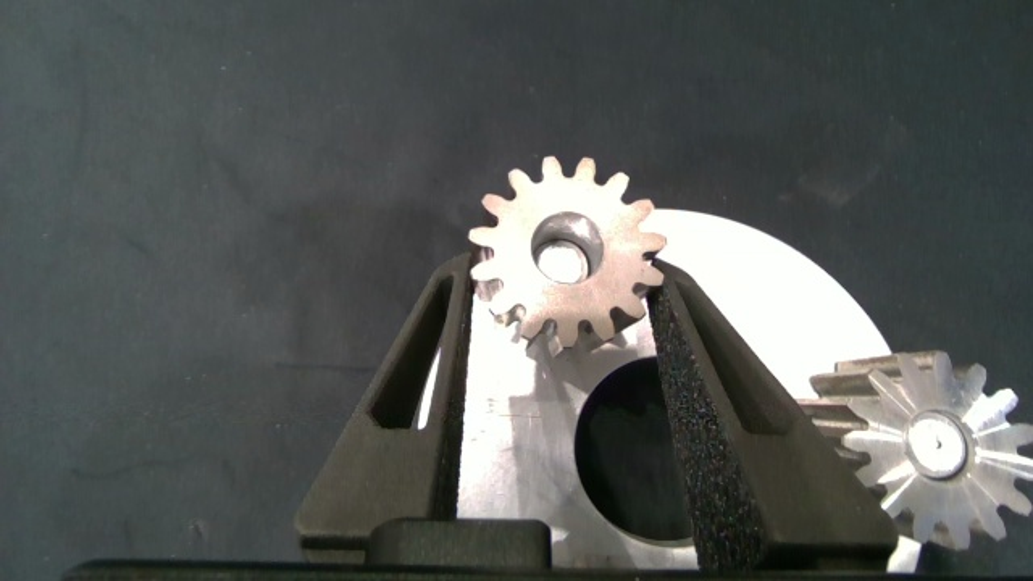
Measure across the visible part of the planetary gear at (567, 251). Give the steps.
True size ≈ 3.5 cm
Edges: (481, 248), (652, 255)
Size in the image = √((652 - 481)² + (255 - 248)²) = 171 px
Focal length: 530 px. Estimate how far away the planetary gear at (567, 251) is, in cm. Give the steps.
Depth = focal length × true size / size in the image = 530 × 3.5 / 171 = 10.8 cm
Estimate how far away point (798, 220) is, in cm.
16.2
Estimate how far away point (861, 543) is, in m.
0.064
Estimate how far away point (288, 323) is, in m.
0.160
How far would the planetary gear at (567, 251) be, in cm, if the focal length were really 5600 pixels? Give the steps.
Depth = focal length × true size / size in the image = 5600 × 3.5 / 171 = 114.6 cm
